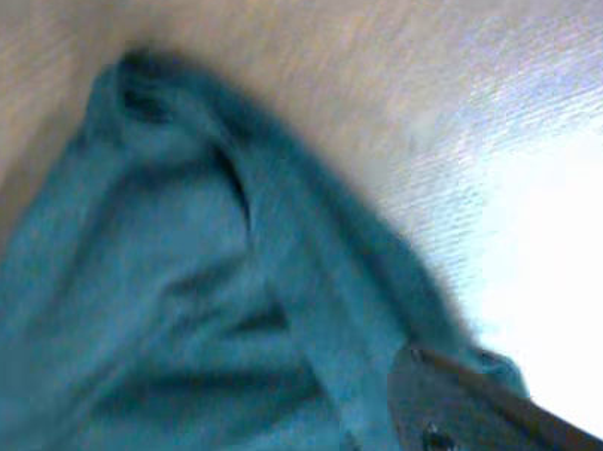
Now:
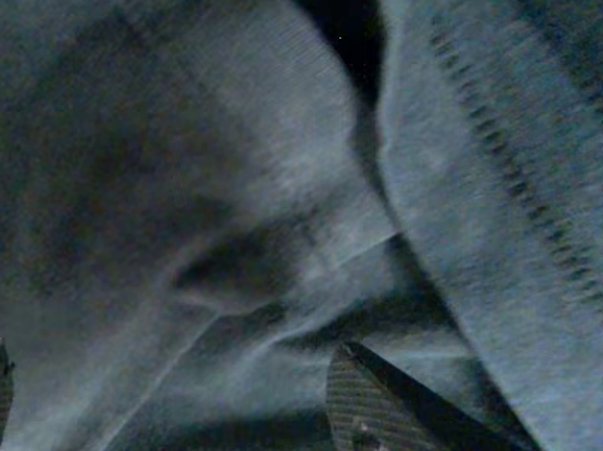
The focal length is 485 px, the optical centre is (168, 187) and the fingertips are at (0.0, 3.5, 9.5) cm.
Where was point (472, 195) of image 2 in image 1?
[298, 267]
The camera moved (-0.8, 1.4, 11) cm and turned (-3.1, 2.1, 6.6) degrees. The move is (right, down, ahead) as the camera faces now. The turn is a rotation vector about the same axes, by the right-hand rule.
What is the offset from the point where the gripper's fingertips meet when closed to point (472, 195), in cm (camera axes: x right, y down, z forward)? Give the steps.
Match in image 1: (298, 267)
Lens distortion: small
Corrected for the turn = (298, 267) rotated by (3.1, -2.1, -6.6) degrees = (285, 226)
Parallax in x = 285 - 472 = -187 px
Pixels from centre = 285 - 168 = 117 px
Depth = (focal length * move right - pixels from centre * move ahead) / parallax = (485 * (-0.8) - 117 * 11) / (-187) = (-388 - 1287) / (-187) = -1675 / (-187) = 9.0 cm
Right of the camera = (x - centre x) * depth / focal length = (472 - 168) * 9.0 / 485 = 5.6 cm
Down from the camera = (y - centre y) * depth / focal length = (195 - 187) * 9.0 / 485 = 0.1 cm
From the fingertips = (right, down, depth) - fingertips = (5.6, 0.1, 9.0) - (0.0, 3.5, 9.5) = (5.6, -3.4, -0.5) cm
Between the fingers? no
